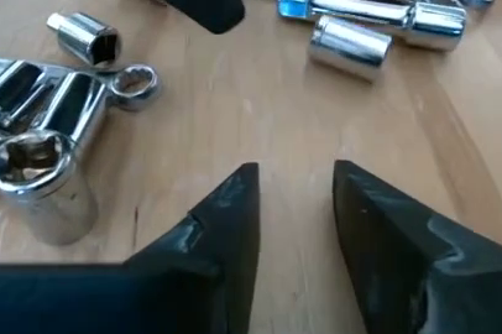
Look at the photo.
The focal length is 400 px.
Operator: Camera's view: is leftward or rightward the way to push the small socket located at x=85, y=36 so it ends up touching the short chrome socket located at x=348, y=43?
Robot: rightward
Operator: Which direction should the small socket located at x=85, y=36 be nudged, left or right, to bring it sideways toward the short chrome socket located at x=348, y=43 in the picture?
Robot: right
